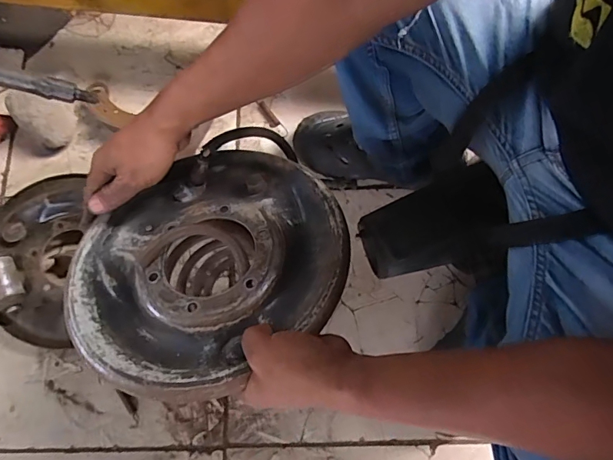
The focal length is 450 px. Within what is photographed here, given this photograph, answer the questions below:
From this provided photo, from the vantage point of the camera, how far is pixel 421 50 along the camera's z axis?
43.8 centimetres

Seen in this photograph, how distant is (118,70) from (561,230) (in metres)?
0.81

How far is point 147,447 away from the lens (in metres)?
0.69

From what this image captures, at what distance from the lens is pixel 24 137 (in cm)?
81.4

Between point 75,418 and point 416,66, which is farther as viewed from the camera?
point 75,418

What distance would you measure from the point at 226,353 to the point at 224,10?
55.8 cm

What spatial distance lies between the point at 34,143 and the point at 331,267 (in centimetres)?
68.1

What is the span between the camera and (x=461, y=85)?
443mm

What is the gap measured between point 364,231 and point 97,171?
1.039ft

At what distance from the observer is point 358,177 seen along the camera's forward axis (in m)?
0.76

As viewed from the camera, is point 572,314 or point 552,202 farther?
point 552,202

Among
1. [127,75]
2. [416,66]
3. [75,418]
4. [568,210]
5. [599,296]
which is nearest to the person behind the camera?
[599,296]

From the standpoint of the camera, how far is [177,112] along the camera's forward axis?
414 mm

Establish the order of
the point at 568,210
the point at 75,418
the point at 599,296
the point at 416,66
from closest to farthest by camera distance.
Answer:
the point at 599,296 → the point at 568,210 → the point at 416,66 → the point at 75,418

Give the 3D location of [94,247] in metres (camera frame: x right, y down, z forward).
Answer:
(-0.217, 0.018, 0.470)

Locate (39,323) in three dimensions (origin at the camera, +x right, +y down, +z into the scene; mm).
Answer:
(-407, 143, 707)

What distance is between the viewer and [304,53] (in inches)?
14.92

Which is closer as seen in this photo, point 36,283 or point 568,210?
point 568,210

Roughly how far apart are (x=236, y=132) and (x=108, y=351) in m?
0.25

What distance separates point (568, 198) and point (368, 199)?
38.2 centimetres

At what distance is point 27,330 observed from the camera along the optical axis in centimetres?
70.5

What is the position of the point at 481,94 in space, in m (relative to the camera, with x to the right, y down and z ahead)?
(0.176, -0.136, 0.440)

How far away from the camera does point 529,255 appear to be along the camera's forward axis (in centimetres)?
43.1
